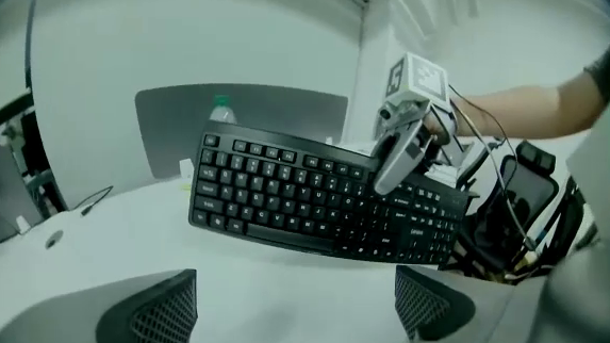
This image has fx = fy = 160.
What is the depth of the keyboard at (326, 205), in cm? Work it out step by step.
Real span ≈ 13.3 cm
Opposite edges: (316, 252), (339, 148)
Apparent span = √((339 - 316)² + (252 - 148)²) = 107 px
Depth = focal length · real span / apparent span = 160 · 13.3 / 107 = 19.9 cm
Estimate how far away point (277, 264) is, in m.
0.233
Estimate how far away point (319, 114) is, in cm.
63.4
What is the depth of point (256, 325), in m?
0.153
